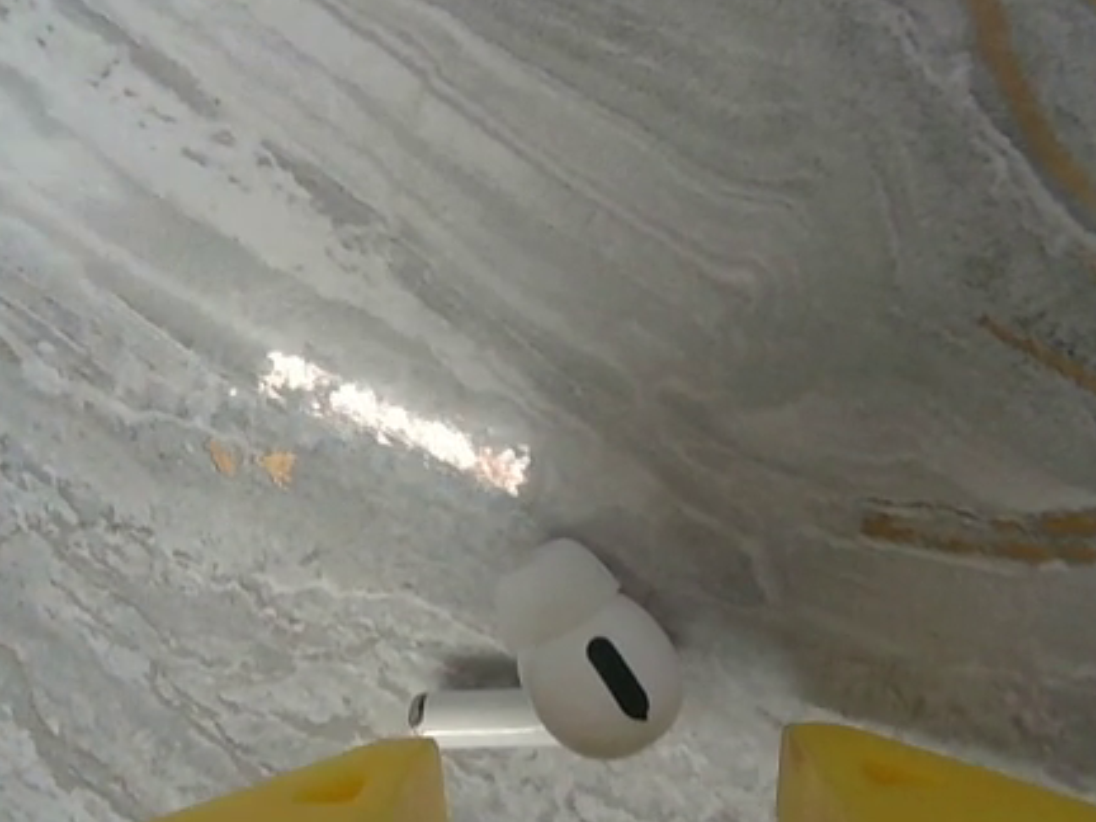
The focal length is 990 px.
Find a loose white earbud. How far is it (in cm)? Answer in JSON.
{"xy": [584, 668], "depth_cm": 9.7}
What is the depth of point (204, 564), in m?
0.120
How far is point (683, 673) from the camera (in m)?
0.106
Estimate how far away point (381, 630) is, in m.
0.116
